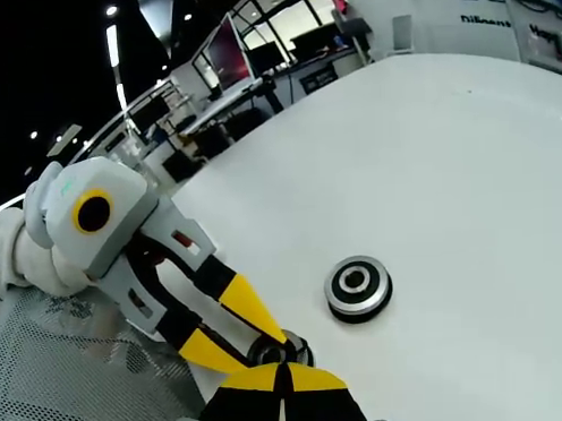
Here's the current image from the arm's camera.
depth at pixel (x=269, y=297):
7 in.
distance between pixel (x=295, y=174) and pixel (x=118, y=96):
187 in.
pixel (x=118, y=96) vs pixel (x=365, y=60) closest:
Pixel (x=365, y=60).
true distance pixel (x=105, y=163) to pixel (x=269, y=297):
6 in.
